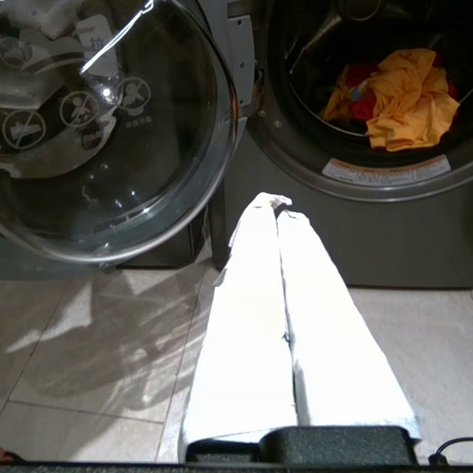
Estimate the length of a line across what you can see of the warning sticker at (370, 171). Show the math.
True size ≈ 24.5 cm
Opposite edges: (322, 173), (449, 169)
Size in the image = √((449 − 322)² + (173 − 169)²) = 127 px
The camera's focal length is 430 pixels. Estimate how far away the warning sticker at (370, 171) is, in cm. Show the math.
Distance = focal length × true size ÷ size in the image = 430 × 24.5 ÷ 127 = 83.0 cm
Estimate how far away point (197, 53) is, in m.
0.536
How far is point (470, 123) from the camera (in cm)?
79.7
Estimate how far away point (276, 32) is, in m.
0.698
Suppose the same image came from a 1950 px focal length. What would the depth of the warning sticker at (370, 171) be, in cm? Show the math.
Distance = focal length × true size ÷ size in the image = 1950 × 24.5 ÷ 127 = 376.2 cm
